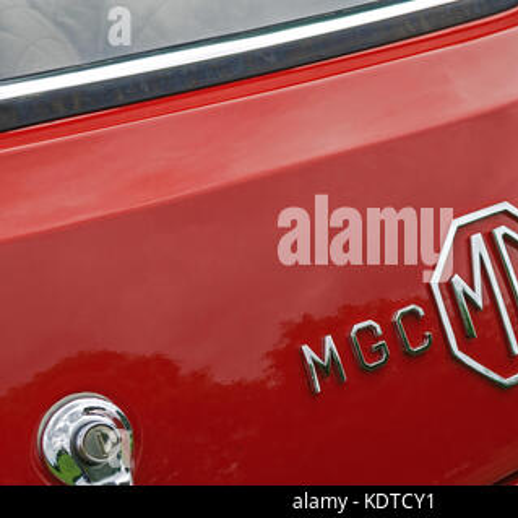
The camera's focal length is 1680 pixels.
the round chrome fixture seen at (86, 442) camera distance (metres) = 0.754
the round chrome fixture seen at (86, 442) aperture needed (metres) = 0.048
